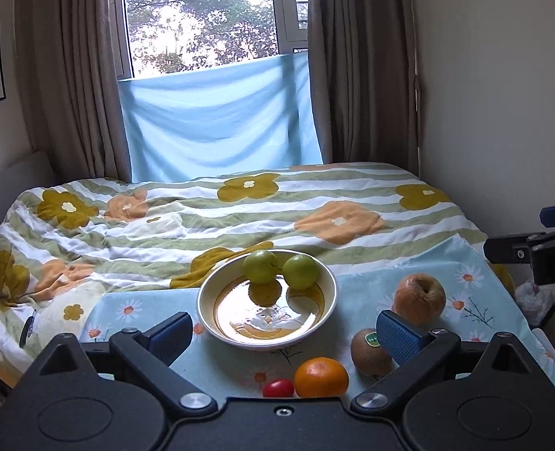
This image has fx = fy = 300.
How much farther from the viewer is the surface at x=128, y=130 than the surface at x=474, y=420? 59.6 inches.
How much farther from the viewer is the surface at x=202, y=67 than the surface at x=478, y=221? 18.1 inches.
How much farther from the viewer is the surface at x=352, y=154 than the surface at x=183, y=281? 29.9 inches.
In the actual world, the surface at x=203, y=332 is how far from the surface at x=352, y=154? 53.9 inches.
What depth would a depth sensor at the camera report for the surface at x=203, y=332? 15.4 inches.
how far is it the surface at x=474, y=420 to the surface at x=128, y=130 73.9 inches.
